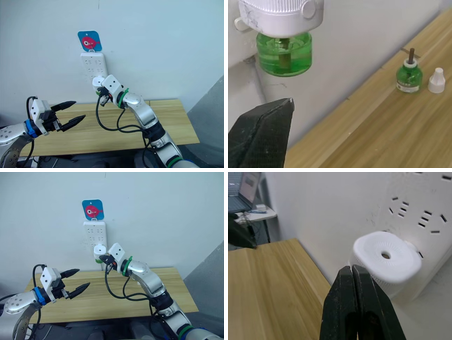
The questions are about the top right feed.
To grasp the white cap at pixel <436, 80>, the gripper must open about 0.026m.
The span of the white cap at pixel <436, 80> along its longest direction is 0.043m.
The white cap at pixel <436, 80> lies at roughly 0.425m from the camera.
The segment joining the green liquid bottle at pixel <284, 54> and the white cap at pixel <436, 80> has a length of 0.288m.
